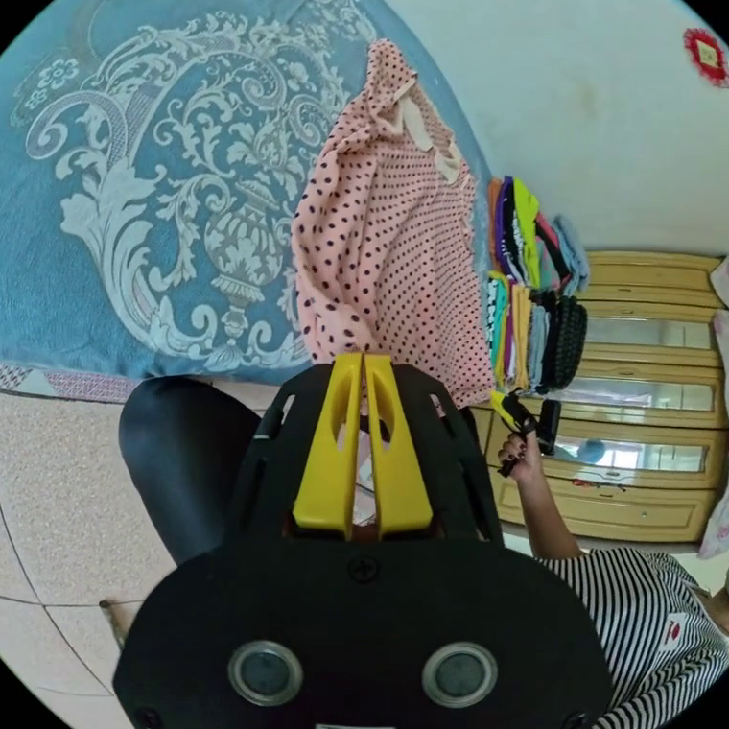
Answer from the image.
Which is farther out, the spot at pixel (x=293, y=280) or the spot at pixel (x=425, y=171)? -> the spot at pixel (x=425, y=171)
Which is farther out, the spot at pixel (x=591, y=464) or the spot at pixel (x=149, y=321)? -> the spot at pixel (x=591, y=464)
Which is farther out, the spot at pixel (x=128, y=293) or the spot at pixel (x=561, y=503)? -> the spot at pixel (x=561, y=503)
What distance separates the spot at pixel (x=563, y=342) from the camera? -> around 1256 mm
